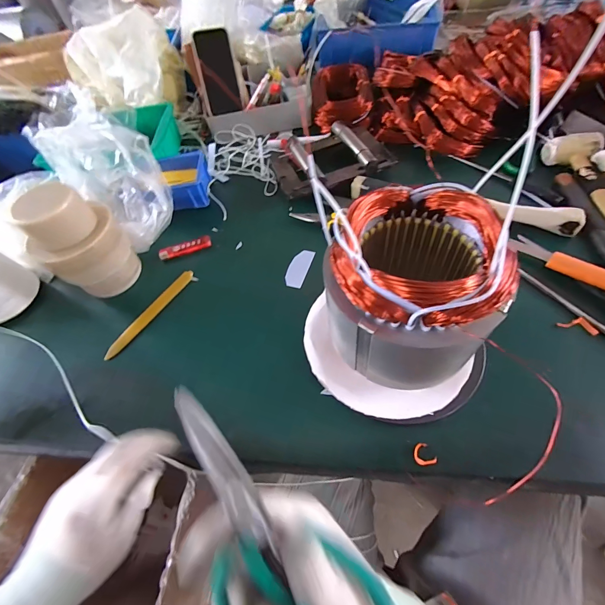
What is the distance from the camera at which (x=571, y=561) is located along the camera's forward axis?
0.399 m

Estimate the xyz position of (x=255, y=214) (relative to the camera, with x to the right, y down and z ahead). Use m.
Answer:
(-0.083, -0.157, 0.553)

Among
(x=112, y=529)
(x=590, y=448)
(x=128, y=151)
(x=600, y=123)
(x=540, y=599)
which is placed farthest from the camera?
(x=600, y=123)

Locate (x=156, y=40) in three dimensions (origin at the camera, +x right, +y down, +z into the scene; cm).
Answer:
(-28.9, -51.8, 61.3)

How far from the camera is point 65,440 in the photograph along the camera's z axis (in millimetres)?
376

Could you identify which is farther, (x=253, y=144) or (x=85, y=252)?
(x=253, y=144)

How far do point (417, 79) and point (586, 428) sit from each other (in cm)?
67.7

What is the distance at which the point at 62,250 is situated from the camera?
1.313ft

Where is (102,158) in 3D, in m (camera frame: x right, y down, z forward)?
(-0.321, -0.232, 0.499)

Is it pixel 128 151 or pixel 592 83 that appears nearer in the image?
pixel 128 151

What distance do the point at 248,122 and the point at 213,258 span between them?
0.348m

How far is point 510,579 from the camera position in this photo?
0.383 m

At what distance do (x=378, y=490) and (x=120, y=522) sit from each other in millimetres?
833

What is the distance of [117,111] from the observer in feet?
2.145

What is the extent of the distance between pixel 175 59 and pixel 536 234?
2.613 ft

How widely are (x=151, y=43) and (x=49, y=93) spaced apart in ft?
0.802

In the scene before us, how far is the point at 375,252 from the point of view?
0.328 metres

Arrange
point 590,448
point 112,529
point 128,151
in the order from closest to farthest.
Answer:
point 112,529 < point 590,448 < point 128,151

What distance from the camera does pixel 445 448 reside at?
0.316m

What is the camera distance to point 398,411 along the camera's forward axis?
33.1 cm

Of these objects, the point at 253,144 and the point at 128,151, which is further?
the point at 253,144

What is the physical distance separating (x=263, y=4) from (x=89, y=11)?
0.681 metres

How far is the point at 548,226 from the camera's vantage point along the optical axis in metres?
0.445
